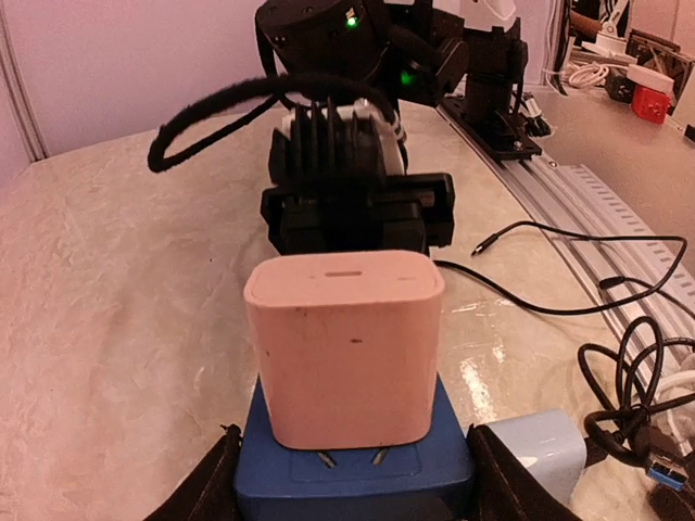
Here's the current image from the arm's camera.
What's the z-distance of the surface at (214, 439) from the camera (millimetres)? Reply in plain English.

The distance between the lens and the surface at (214, 439) is 184 millimetres.

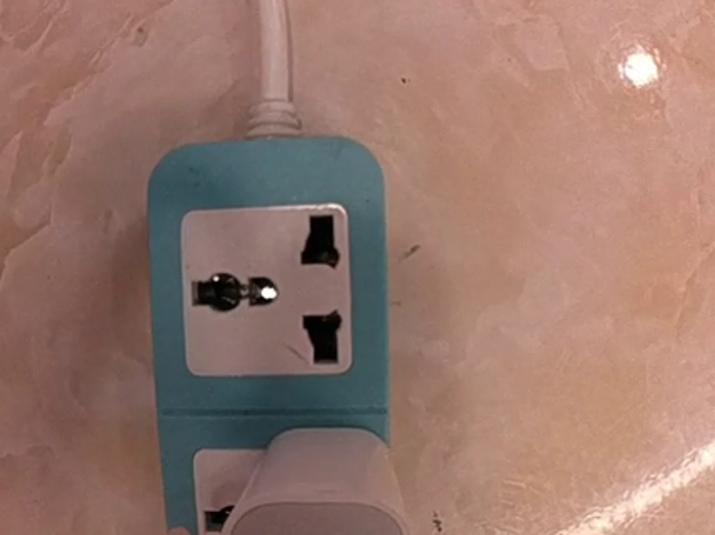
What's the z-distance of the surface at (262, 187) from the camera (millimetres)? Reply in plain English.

The distance between the lens and the surface at (262, 187) is 115 millimetres.

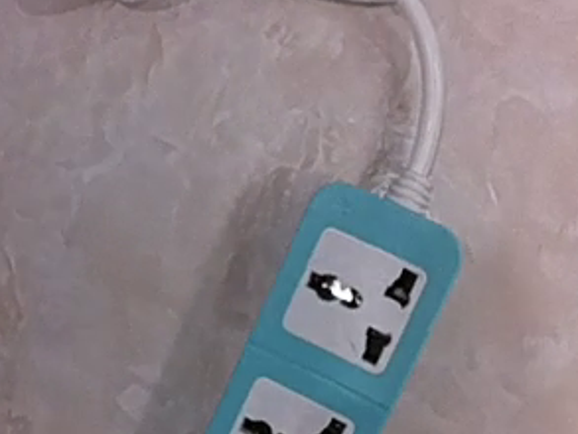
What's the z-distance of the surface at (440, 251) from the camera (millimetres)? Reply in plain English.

The distance between the lens and the surface at (440, 251) is 200 millimetres.

